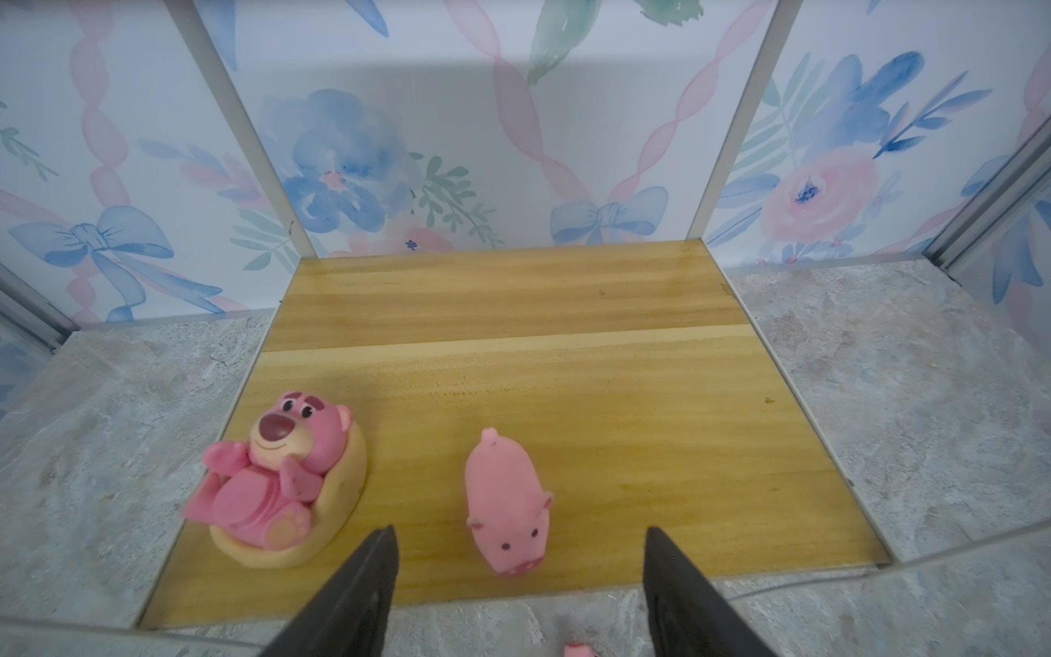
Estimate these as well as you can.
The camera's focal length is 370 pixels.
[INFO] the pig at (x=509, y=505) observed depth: 136 mm.
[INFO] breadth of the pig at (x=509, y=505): 33 mm.
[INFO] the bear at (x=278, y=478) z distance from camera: 135 mm.
